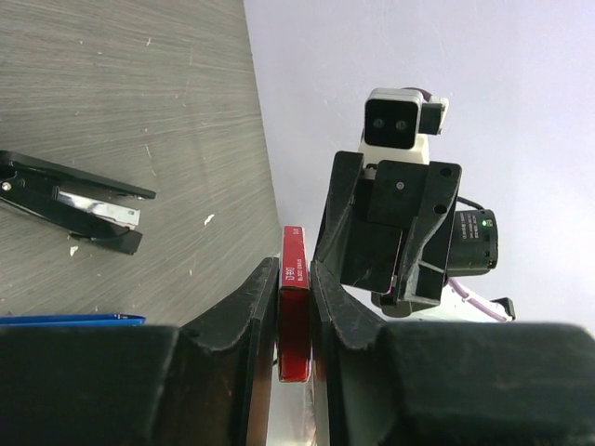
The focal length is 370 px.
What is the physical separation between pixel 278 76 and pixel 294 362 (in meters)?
0.746

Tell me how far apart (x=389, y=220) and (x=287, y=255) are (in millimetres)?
145

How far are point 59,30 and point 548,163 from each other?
2.662 feet

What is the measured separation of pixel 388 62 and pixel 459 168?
549 mm

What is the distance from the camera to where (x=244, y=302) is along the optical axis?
9.6 centimetres

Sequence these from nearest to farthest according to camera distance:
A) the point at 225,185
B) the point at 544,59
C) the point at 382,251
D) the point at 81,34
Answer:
the point at 382,251 → the point at 81,34 → the point at 225,185 → the point at 544,59

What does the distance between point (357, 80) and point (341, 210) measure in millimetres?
581

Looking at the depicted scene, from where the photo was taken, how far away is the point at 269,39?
0.754m

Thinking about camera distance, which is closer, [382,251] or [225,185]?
[382,251]

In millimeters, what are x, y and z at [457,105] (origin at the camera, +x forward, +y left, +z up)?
(715, -316, 235)

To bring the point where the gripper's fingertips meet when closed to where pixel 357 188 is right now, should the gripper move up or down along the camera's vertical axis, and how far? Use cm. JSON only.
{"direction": "up", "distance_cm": 4.4}

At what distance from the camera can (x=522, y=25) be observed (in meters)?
0.643

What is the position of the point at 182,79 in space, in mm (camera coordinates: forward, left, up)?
(508, 161, 203)

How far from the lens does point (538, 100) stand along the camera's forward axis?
0.678m

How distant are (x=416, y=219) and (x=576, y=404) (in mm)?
207

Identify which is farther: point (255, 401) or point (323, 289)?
point (323, 289)

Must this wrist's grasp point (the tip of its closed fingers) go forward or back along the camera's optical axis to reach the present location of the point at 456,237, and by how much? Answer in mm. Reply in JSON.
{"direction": "forward", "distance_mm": 171}

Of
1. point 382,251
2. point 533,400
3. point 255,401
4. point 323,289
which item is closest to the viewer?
point 533,400

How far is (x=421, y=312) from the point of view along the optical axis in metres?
0.410

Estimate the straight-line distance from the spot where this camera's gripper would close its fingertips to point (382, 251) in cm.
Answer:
13.4

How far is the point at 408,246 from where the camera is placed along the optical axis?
211mm

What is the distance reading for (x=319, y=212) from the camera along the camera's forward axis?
33.96 inches

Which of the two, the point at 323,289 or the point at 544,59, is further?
the point at 544,59

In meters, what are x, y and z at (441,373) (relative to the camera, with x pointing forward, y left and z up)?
(0.032, -0.013, -0.013)

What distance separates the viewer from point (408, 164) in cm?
27.3

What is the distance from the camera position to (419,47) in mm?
695

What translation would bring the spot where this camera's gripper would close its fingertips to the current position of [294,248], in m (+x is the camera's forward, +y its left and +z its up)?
(0.003, -0.001, 0.007)
